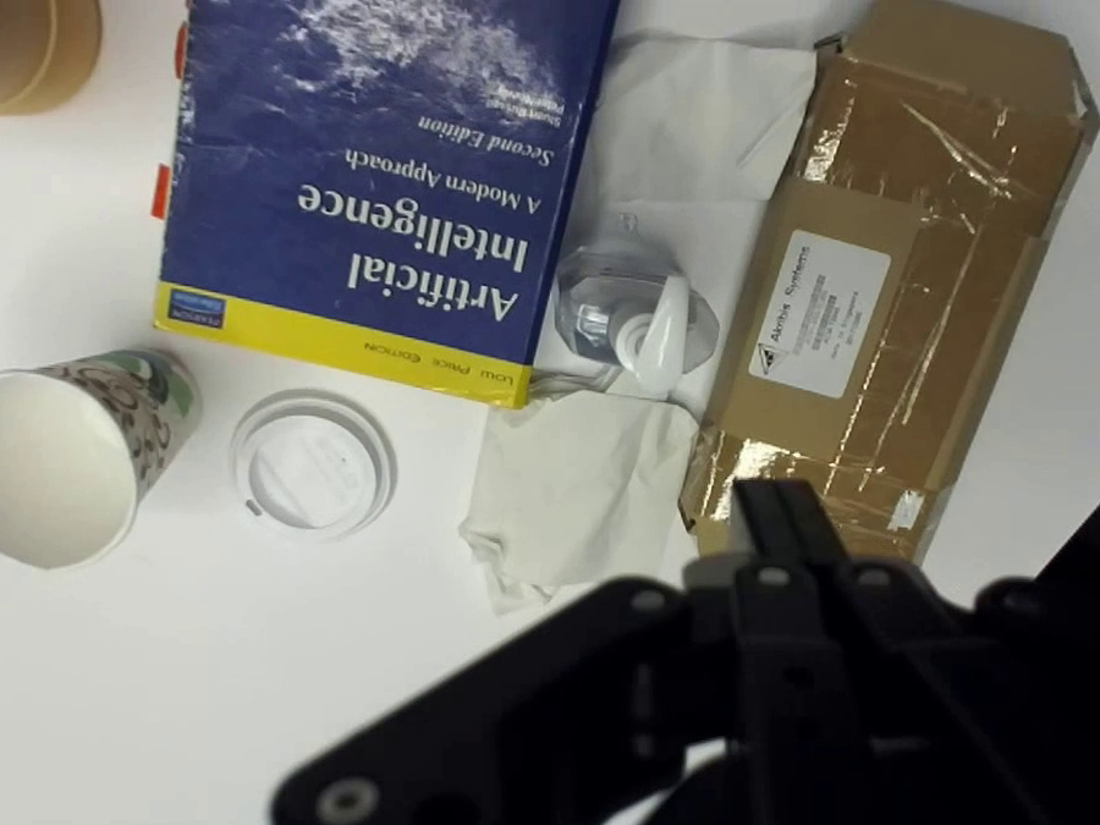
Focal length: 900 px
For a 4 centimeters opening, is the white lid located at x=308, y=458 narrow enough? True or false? False
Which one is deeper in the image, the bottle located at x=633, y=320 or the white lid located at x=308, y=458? The white lid
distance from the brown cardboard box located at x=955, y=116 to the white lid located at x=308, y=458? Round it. Roughly 38 centimeters
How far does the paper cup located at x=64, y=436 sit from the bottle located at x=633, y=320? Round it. Roughly 25 centimeters
